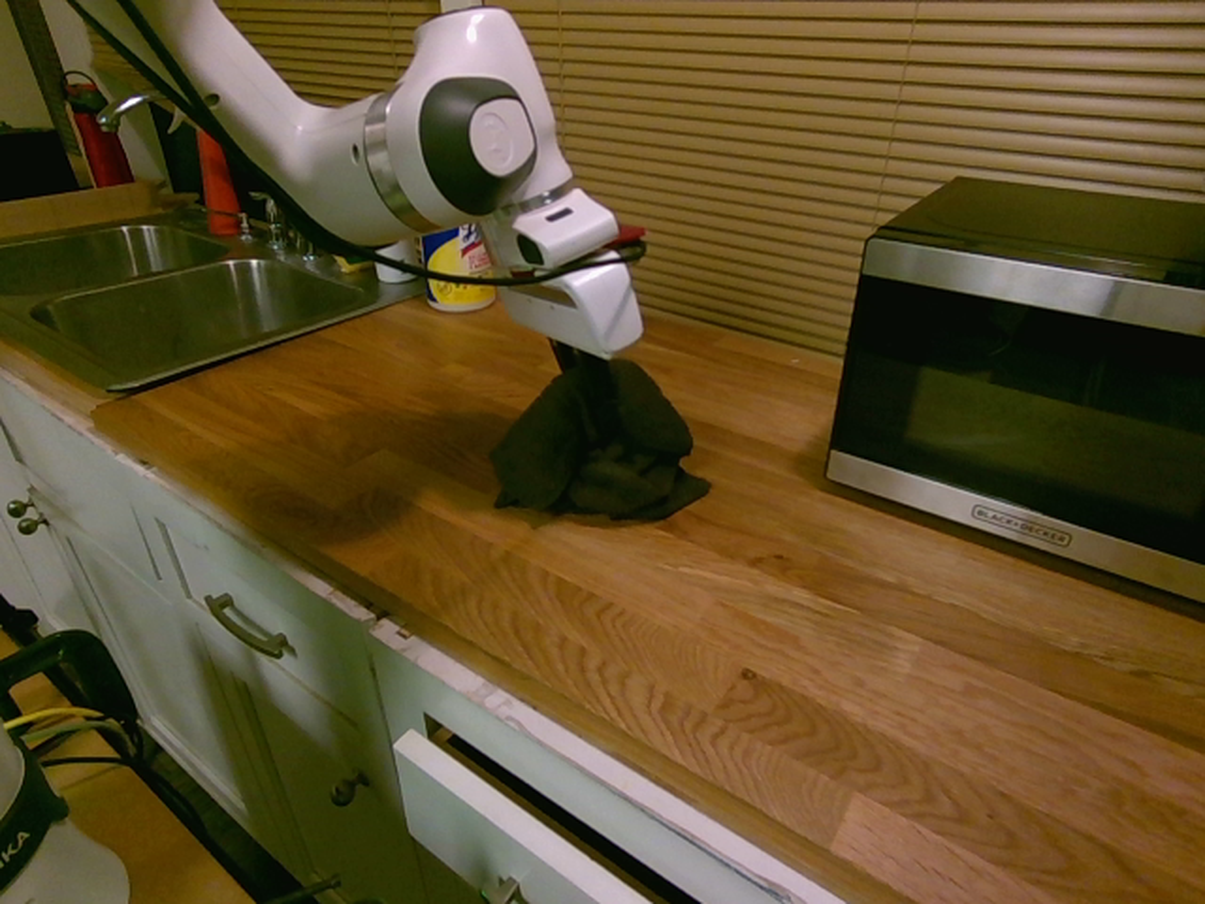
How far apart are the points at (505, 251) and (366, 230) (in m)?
0.107
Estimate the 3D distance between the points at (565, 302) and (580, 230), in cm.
6.6
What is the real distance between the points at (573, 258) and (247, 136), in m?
0.223
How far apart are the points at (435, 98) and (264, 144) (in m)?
0.121
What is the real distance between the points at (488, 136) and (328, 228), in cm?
13.5
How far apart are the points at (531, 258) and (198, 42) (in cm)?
23.8
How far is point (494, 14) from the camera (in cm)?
51.2
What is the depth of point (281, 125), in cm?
48.7
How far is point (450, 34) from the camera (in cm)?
49.4
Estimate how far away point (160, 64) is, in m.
0.416
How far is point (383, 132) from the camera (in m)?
0.461
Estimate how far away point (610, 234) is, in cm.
54.7
